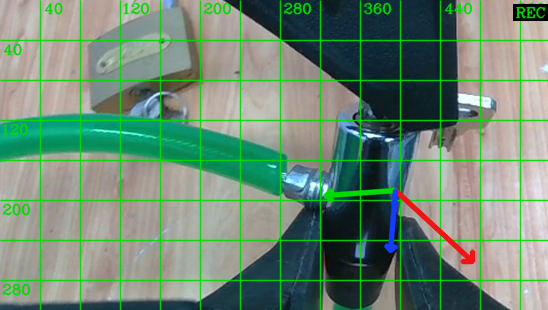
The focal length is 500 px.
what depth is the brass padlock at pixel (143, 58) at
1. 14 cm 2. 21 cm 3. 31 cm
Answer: 3.
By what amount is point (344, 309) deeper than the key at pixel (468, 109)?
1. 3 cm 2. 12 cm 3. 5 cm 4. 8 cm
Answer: 1.
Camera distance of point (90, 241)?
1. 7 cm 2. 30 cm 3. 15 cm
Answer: 2.
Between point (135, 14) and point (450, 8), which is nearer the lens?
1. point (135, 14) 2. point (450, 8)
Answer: 2.
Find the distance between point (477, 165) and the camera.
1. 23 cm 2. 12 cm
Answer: 1.
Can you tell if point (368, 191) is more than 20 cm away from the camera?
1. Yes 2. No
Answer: 2.
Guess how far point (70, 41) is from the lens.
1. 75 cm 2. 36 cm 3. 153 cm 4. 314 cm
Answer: 2.
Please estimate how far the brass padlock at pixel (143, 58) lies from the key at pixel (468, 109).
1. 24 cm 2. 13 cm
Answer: 1.
